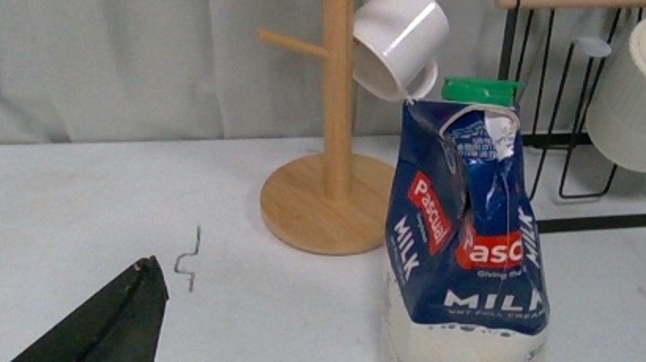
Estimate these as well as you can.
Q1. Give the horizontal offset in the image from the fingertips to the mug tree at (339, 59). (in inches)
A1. 0.7 inches left

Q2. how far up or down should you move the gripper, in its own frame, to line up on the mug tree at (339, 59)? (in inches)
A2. 4.2 inches down

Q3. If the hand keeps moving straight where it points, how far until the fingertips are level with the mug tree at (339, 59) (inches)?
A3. Approximately 13.0 inches

